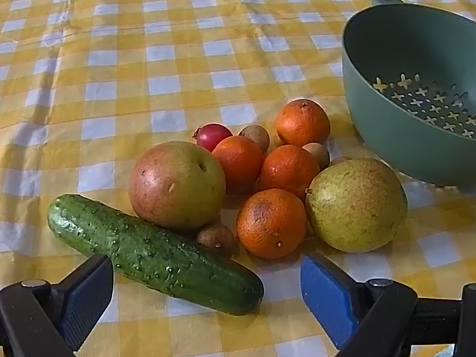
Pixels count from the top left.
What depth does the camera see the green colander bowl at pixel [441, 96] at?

about 42.5 centimeters

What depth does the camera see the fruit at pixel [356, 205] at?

about 26.7 centimeters

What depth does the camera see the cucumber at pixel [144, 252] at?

about 27.0 centimeters

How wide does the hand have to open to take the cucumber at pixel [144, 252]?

about 3.6 centimeters

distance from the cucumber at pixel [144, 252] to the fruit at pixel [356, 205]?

about 13.3 centimeters

